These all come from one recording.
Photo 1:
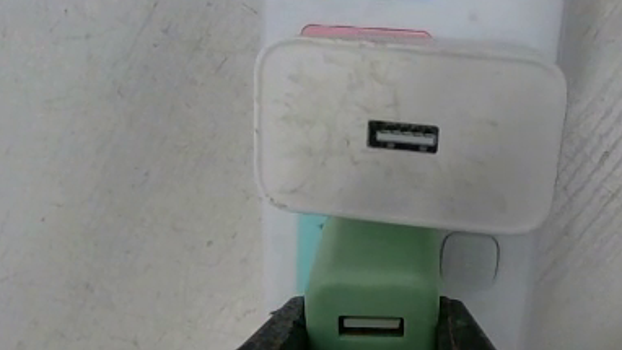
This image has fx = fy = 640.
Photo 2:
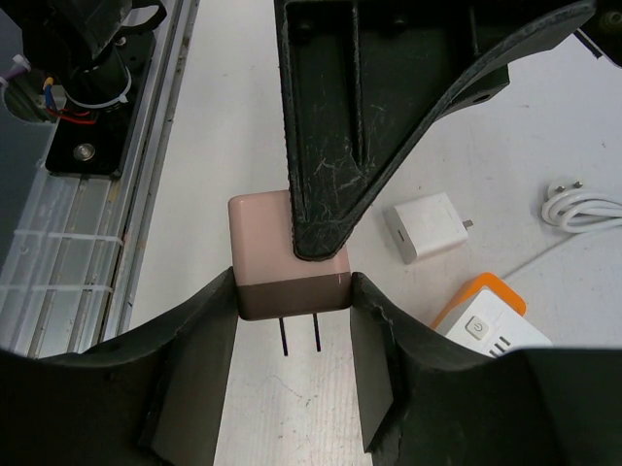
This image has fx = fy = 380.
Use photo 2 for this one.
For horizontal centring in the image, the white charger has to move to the left.
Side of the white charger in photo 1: right.
